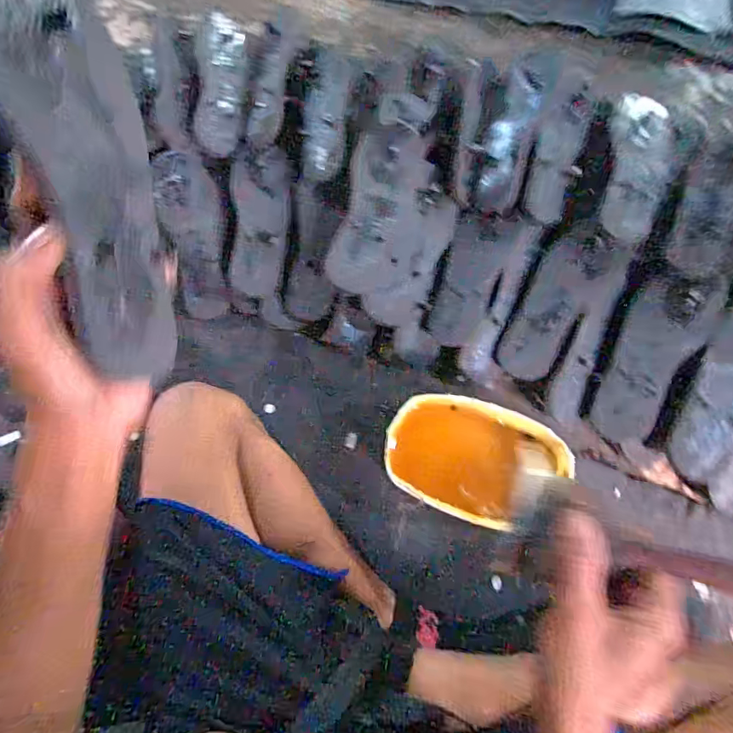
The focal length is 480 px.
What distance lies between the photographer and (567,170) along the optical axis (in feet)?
2.115

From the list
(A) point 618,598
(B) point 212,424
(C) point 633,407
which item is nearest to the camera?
(A) point 618,598

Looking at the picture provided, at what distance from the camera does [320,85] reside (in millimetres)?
684

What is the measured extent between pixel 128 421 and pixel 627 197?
64.2 centimetres

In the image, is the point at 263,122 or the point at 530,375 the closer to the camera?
the point at 530,375

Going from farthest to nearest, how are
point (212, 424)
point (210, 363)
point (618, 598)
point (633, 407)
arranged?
point (210, 363) → point (633, 407) → point (212, 424) → point (618, 598)

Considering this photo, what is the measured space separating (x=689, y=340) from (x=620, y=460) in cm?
16.8

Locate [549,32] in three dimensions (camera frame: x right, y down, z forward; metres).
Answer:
(0.316, -0.576, 0.805)

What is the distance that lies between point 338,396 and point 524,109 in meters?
0.482

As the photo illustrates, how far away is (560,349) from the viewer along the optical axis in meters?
0.607

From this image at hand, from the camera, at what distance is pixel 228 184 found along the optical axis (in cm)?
67.8

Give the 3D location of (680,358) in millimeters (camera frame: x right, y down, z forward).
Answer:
(380, -9, 573)

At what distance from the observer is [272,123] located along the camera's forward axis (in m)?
0.686

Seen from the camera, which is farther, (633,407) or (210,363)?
(210,363)

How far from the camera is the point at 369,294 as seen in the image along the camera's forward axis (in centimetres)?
64.2

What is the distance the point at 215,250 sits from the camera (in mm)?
662

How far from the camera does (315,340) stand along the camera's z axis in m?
0.658

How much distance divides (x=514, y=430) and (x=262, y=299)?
0.379m

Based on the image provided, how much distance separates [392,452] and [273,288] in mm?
289

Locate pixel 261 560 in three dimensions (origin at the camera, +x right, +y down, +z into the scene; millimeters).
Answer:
(-105, 195, 485)

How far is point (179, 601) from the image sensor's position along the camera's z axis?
0.402 m

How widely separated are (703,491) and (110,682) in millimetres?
617
